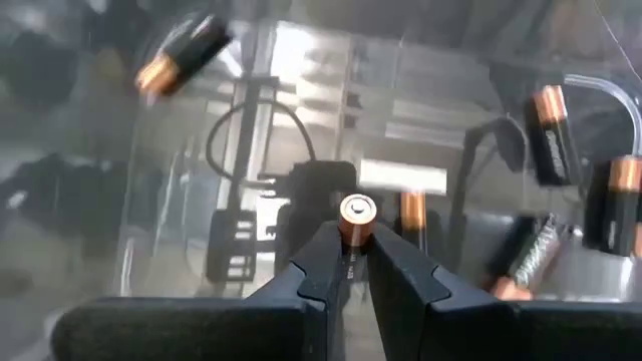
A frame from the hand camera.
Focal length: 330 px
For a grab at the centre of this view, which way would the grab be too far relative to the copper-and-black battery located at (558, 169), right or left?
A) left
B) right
A
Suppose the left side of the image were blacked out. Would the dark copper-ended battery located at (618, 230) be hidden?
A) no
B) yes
A
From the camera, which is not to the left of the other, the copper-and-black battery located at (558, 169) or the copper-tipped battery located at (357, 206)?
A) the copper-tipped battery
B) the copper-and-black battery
B
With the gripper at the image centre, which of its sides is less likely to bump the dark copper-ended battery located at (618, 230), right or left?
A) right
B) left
B
